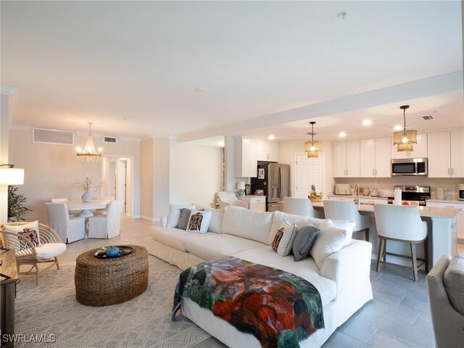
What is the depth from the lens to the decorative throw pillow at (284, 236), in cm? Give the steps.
Opposite edges: (288, 222), (278, 255)
True size parallel to the image plane ≈ 38.0 cm
Size in pixels = √((288 - 278)² + (255 - 222)²) = 34 px
Focal length ≈ 250 px
Distance = focal length · true size / size in pixels = 250 · 38.0 / 34 = 279.4 cm
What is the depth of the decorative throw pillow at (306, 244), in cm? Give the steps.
Opposite edges: (311, 225), (295, 261)
True size parallel to the image plane ≈ 41.6 cm
Size in pixels = √((311 - 295)² + (261 - 225)²) = 39 px
Distance = focal length · true size / size in pixels = 250 · 41.6 / 39 = 266.7 cm
